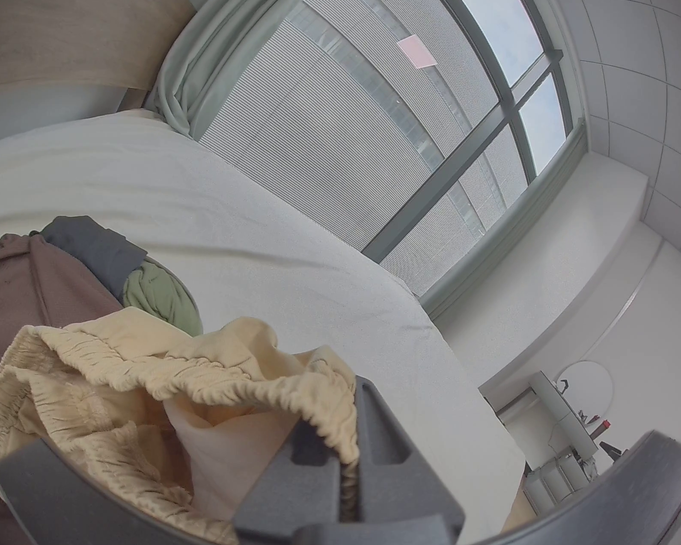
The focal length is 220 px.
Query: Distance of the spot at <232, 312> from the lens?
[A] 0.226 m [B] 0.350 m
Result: [B] 0.350 m
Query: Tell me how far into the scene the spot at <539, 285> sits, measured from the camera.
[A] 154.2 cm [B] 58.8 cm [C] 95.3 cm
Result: [A] 154.2 cm
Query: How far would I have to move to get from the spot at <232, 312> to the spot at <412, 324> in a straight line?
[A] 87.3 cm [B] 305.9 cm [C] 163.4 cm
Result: [A] 87.3 cm
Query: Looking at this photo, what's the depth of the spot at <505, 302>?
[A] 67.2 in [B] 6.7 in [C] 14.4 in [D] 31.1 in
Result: [A] 67.2 in
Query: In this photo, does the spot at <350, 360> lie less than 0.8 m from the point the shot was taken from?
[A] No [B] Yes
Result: [B] Yes
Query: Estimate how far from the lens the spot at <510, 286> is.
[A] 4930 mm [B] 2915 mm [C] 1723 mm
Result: [C] 1723 mm
